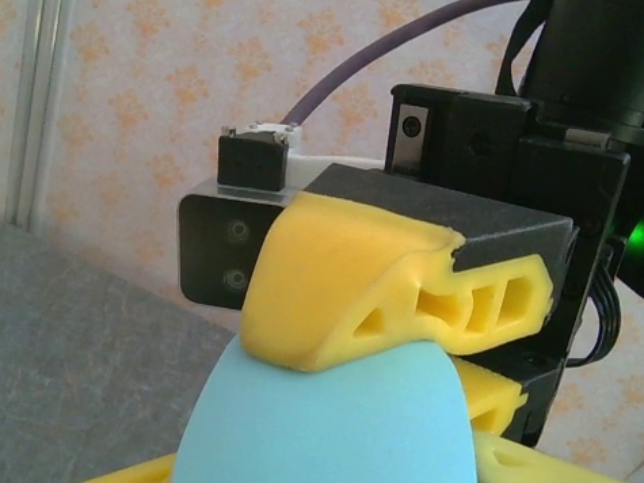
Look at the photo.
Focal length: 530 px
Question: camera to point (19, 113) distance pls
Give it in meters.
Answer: 0.729 meters

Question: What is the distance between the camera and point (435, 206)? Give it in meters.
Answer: 0.106 meters

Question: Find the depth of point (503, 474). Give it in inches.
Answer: 2.7 inches

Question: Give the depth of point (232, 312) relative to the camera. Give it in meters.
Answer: 0.806 meters

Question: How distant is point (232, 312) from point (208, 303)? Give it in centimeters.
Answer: 62.9 centimeters

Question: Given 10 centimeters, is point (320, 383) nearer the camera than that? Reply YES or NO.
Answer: YES

